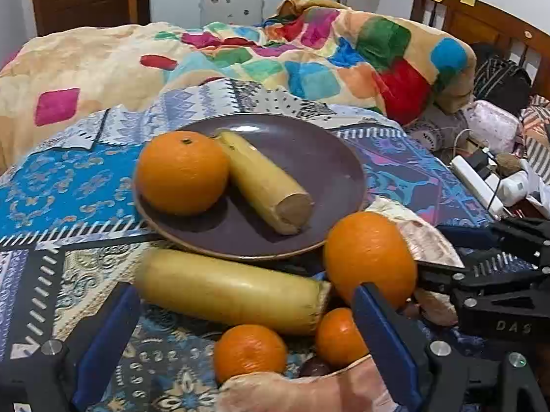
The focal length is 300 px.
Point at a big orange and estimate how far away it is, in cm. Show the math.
Pixel: (181, 168)
Edges: (137, 160), (225, 185)
Size in the image = sqrt((225 - 137)^2 + (185 - 160)^2) = 91 px
Real size: about 6.5 cm
Distance from the camera = focal length * real size / size in the image = 300 * 6.5 / 91 = 21.4 cm
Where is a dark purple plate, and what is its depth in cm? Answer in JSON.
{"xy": [315, 157], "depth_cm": 28.2}
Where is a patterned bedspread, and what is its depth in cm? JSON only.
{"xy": [4, 276], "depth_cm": 17.8}
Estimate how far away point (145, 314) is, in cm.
17.1
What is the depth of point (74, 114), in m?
0.45
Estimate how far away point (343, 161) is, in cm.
26.7
